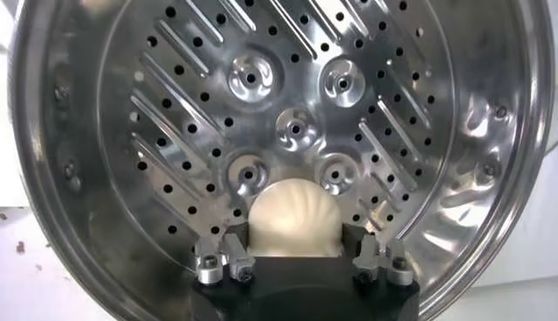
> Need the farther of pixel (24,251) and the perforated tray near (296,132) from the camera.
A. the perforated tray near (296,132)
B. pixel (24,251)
B
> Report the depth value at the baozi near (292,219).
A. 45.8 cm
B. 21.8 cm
B
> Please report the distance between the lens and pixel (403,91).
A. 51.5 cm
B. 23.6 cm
B
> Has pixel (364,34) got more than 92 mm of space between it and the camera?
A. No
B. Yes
B
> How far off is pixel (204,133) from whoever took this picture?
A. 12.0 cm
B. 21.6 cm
B
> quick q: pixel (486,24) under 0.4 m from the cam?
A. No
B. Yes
B
